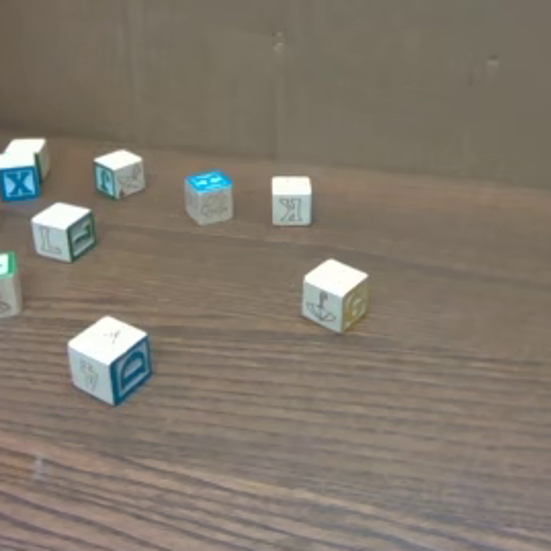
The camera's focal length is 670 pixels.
### Scanning the image like a line of English text, which would you come to first, the white cube at <332, 283> or the block at <109, 355>?
the block

### Suppose the block at <109, 355> is to be moved into the white cube at <332, 283>'s column of the photo. Is the needed shift toward the right?
yes

